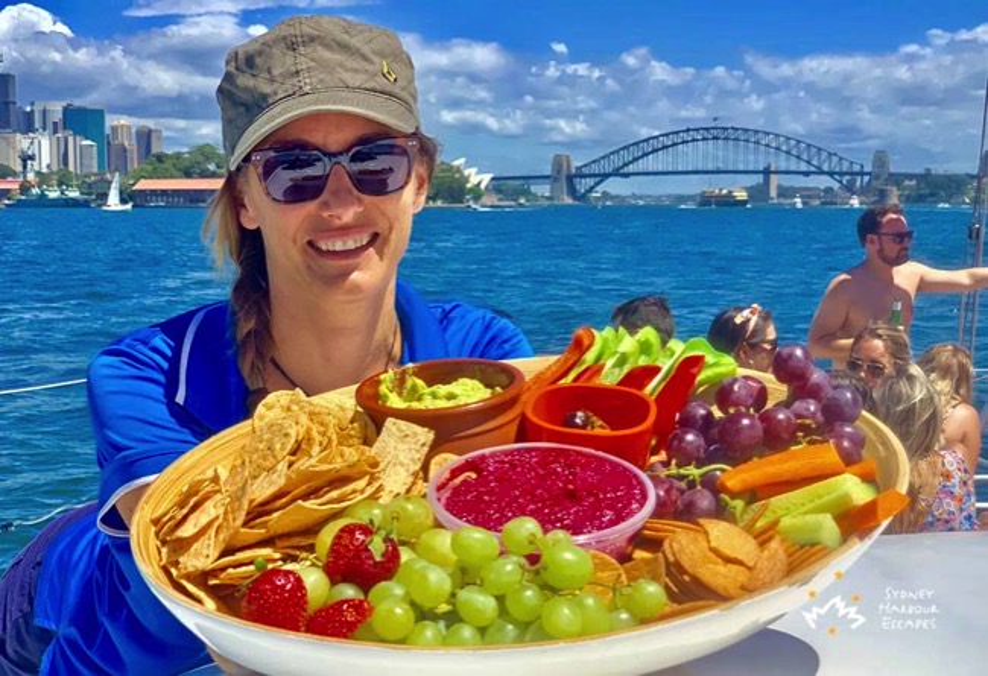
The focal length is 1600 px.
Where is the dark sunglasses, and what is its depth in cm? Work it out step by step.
Location: (318, 166)
Endpoints: (243, 163), (414, 161)
Size in pixels = √((414 − 243)² + (163 − 161)²) = 171 px
Actual size ≈ 13.0 cm
Depth = focal length × actual size / size in pixels = 1600 × 13.0 / 171 = 121.6 cm
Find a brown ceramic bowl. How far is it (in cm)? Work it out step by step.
Location: (461, 416)
Endpoints: (357, 403), (520, 406)
Size in pixels = √((520 − 357)² + (406 − 403)²) = 163 px
Actual size ≈ 11.4 cm
Depth = focal length × actual size / size in pixels = 1600 × 11.4 / 163 = 111.9 cm
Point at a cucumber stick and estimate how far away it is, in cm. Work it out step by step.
Location: (815, 499)
Endpoints: (742, 517), (873, 486)
Size in pixels = √((873 − 742)² + (517 − 486)²) = 135 px
Actual size ≈ 8.0 cm
Depth = focal length × actual size / size in pixels = 1600 × 8.0 / 135 = 94.8 cm
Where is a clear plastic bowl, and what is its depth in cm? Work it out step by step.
Location: (589, 540)
Endpoints: (430, 479), (649, 512)
Size in pixels = √((649 − 430)² + (512 − 479)²) = 221 px
Actual size ≈ 13.2 cm
Depth = focal length × actual size / size in pixels = 1600 × 13.2 / 221 = 95.6 cm
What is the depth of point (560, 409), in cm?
114.2
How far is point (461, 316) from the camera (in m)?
1.472
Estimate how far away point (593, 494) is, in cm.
98.9
